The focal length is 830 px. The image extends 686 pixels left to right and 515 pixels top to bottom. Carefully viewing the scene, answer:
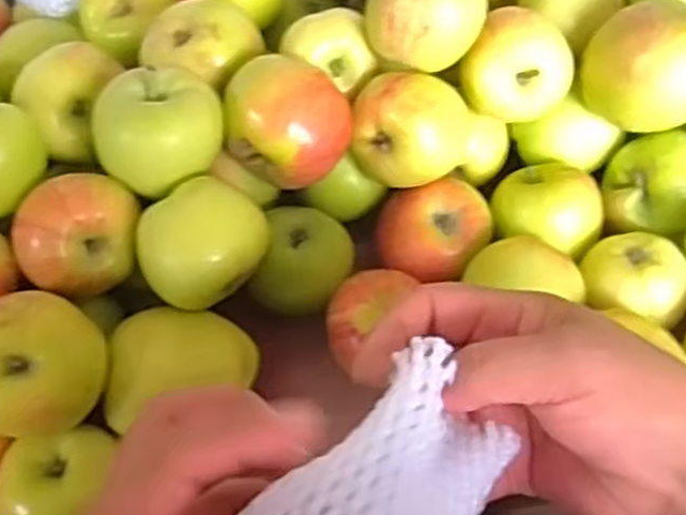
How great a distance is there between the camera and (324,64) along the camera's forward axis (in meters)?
0.448

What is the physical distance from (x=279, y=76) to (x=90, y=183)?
0.345ft

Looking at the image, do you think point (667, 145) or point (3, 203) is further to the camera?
point (667, 145)

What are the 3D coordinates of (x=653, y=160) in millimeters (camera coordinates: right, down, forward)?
(171, -54, 462)

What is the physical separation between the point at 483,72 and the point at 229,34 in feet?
0.447

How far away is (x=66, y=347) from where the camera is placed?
367 mm

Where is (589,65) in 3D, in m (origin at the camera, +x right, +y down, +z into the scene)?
(0.133, -0.104, 0.450)

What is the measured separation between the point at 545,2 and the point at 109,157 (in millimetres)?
260

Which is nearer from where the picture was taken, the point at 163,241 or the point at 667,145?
the point at 163,241

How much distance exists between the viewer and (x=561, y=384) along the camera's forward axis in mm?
280

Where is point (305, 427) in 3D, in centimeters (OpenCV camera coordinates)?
(-1.1, 5.1, 25.1)

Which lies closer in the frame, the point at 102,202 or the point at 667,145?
the point at 102,202

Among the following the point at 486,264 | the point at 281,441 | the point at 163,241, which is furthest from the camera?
the point at 486,264

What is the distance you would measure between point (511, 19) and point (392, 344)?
217 mm

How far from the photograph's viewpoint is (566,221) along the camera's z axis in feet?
1.499

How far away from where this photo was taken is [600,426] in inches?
10.98

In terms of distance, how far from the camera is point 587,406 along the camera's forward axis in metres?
0.279

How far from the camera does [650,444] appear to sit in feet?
0.908

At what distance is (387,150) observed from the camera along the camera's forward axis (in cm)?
43.5

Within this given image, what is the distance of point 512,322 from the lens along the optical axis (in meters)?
0.313

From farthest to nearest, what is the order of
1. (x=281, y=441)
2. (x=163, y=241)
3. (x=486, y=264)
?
1. (x=486, y=264)
2. (x=163, y=241)
3. (x=281, y=441)

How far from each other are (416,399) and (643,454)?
7.8 cm

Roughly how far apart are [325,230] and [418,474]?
0.199 meters
